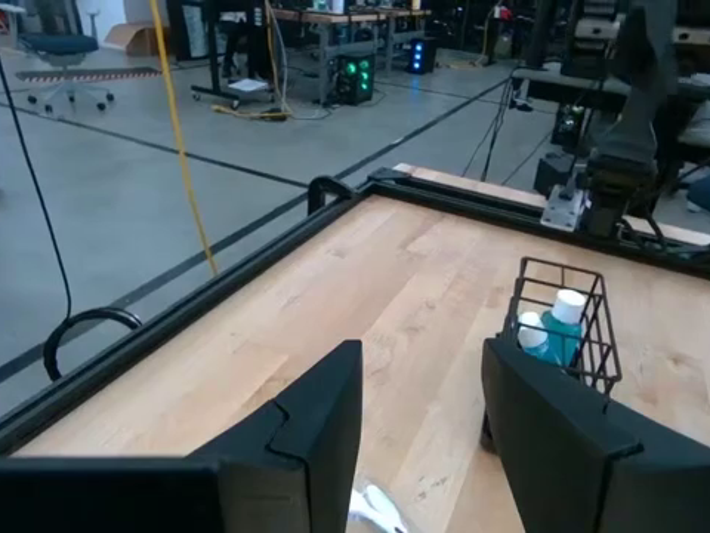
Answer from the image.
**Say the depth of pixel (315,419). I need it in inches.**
roughly 2.7 in

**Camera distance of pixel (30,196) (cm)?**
roughly 261.1 cm

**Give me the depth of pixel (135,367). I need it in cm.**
roughly 42.6 cm

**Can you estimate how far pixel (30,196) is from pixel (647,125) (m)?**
roughly 2.919 m

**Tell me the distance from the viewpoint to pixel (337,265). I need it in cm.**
roughly 59.3 cm

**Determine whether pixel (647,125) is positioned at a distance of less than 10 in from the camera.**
no

